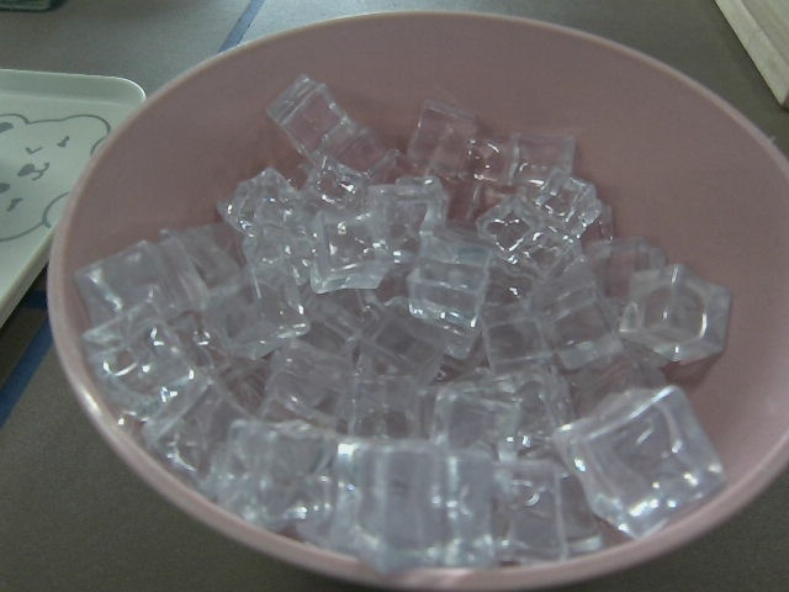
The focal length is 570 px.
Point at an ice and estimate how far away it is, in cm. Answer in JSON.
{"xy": [642, 456], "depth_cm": 12.0}
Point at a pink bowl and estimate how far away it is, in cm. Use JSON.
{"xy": [694, 181], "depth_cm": 19.2}
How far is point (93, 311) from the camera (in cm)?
14.4
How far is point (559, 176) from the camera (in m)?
0.21
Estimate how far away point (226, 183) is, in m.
0.21
